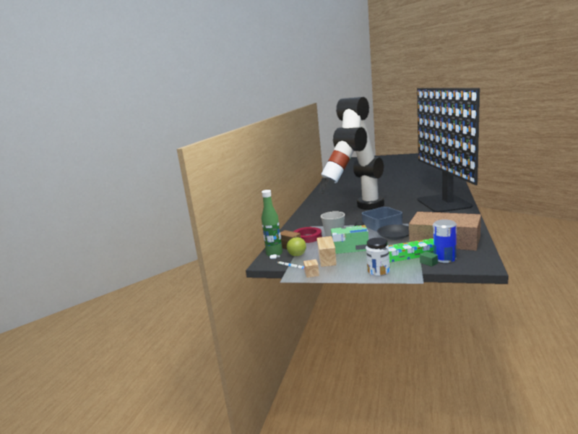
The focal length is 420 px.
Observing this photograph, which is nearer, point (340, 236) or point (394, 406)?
point (340, 236)

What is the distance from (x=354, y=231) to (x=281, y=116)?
42.40 inches

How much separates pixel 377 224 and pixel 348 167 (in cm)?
126.0

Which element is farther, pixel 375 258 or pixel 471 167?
pixel 471 167

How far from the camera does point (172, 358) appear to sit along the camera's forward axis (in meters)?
2.508

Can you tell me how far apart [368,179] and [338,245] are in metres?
0.525

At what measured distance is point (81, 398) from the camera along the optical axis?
7.405ft

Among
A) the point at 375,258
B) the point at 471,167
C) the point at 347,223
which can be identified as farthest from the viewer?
the point at 347,223

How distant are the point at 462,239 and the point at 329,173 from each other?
53.4 cm

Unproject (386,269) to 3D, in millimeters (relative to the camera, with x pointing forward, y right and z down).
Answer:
(1243, 288, 155)

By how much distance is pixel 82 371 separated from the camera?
248.5 centimetres

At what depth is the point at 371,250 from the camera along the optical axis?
123.1 centimetres

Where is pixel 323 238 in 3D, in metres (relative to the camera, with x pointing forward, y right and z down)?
(1.426, 0.117, 0.072)

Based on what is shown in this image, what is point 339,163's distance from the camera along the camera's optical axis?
161.0 cm

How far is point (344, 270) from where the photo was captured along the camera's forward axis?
4.304ft

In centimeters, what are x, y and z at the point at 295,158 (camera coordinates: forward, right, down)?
(252.3, 3.7, -35.4)

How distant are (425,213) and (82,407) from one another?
198.5cm

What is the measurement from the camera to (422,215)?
1.479m

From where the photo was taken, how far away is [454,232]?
1.254 meters

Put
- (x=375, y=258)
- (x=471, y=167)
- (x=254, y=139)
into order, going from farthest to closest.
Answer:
(x=254, y=139), (x=471, y=167), (x=375, y=258)

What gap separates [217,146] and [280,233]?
15.55 inches

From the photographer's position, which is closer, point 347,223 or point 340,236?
point 340,236

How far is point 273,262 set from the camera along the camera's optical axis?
143.3 centimetres
